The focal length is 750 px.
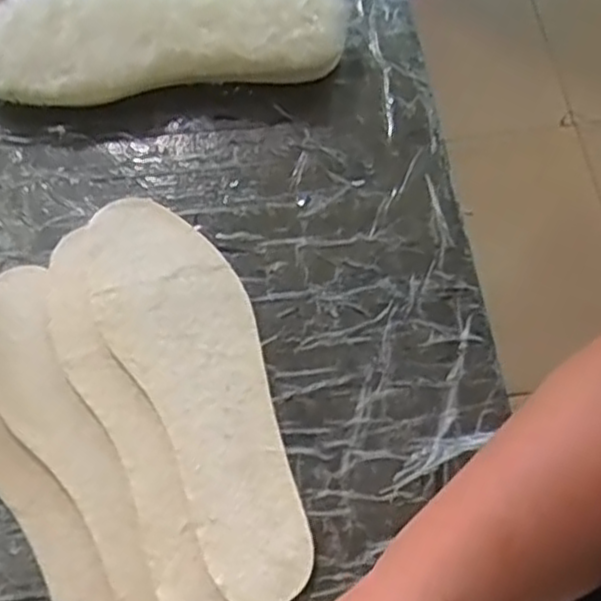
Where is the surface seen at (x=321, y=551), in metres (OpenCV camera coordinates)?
(0.013, 0.152, 0.463)

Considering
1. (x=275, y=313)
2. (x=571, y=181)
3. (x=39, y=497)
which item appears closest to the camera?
(x=39, y=497)

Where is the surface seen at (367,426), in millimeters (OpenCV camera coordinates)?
(43, 81, 487)

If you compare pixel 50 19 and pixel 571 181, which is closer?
pixel 50 19

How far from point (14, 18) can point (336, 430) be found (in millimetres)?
370

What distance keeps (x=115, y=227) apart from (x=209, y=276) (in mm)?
74

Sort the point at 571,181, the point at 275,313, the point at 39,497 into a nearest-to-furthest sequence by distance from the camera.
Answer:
1. the point at 39,497
2. the point at 275,313
3. the point at 571,181

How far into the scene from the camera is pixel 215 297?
50.1 cm

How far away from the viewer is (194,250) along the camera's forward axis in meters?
0.512

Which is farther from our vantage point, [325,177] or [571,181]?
[571,181]

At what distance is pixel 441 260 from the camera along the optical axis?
0.521 m

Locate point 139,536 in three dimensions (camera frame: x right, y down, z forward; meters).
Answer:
(-0.096, 0.140, 0.448)

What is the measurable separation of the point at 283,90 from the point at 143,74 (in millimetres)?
107

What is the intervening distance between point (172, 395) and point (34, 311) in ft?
0.358

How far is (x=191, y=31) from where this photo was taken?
0.521 metres

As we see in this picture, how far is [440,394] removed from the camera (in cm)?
49.6

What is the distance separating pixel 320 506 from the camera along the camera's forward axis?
1.548 ft

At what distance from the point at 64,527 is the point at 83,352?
106 millimetres

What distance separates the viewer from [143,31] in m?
0.519

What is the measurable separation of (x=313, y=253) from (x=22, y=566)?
0.271 m

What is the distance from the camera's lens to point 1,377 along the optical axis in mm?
478

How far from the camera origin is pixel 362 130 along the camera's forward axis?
0.551 m

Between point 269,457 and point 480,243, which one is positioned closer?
point 269,457
